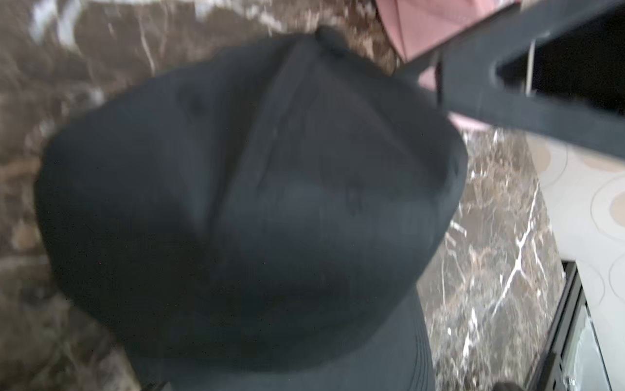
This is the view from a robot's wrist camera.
What's the depth to the spot at column 66, row 143? Reply in plain English. About 12.7 cm from the camera.
How far off is the spot at column 593, row 297 from whoever took this picture? Reply in plain English. Depth: 53.1 cm.
More than 9 cm between the camera and the spot at column 33, row 269? yes
I need to know which is nearer the camera, the spot at column 577, row 276 or the spot at column 114, row 214. Reply in plain English. Looks like the spot at column 114, row 214.
